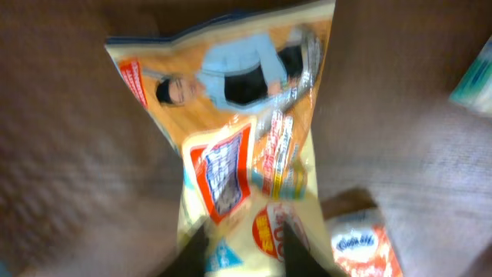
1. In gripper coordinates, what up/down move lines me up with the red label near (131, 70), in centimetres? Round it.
4 cm up
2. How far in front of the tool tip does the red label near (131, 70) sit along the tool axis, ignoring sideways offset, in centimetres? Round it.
8 cm
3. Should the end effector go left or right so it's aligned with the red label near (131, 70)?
left
